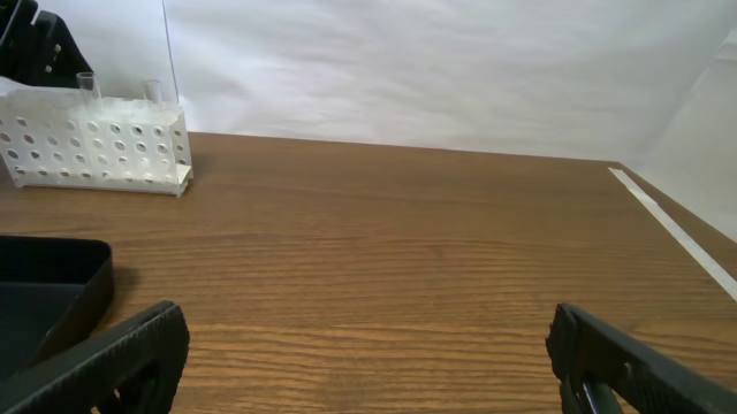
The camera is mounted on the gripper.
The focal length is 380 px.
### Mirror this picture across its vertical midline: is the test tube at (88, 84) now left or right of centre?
Right.

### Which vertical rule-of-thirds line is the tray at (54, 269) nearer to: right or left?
Left.

